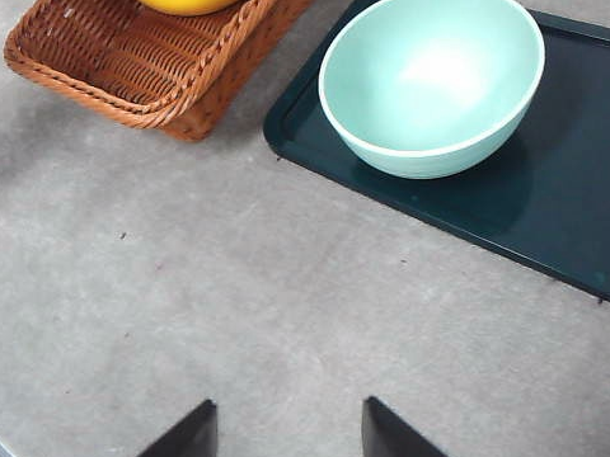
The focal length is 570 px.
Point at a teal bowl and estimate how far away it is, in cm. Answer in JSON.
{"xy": [431, 75], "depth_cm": 36.7}
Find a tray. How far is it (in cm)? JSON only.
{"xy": [577, 199], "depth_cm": 31.7}
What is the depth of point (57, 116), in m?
0.477
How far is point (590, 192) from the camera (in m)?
0.317
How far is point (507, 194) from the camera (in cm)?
33.1
